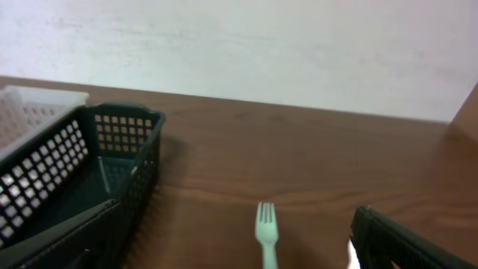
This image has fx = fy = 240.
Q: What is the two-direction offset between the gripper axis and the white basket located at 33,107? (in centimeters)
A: The in-plane displacement from the gripper axis to the white basket located at 33,107 amounts to 30.4cm to the left and 4.2cm down.
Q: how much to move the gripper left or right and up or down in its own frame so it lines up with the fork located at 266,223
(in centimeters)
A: To line the gripper up with the fork located at 266,223 in its own frame, it should move 3.5cm to the right and 15.2cm down.
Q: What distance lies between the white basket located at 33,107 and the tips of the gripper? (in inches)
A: Right now, the white basket located at 33,107 is 16.0in from the gripper tips.
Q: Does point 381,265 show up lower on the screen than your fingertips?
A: Yes.
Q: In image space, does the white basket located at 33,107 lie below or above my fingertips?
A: In the picture, the white basket located at 33,107 is above the fingertips.
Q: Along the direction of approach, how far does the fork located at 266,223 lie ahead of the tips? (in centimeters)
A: Along the tool axis, the fork located at 266,223 sits beyond the tool tip by 15.3cm.
